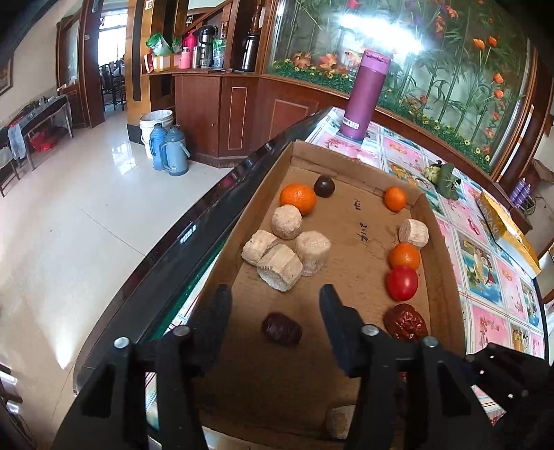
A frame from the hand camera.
farther from viewpoint the cherry tomato vs the green toy vegetable: green toy vegetable
closer: the dark date or the dark round fruit: dark date
the dark round fruit aperture needed (centimetres): 2.5
larger camera distance the purple flask or the shallow cardboard tray: purple flask
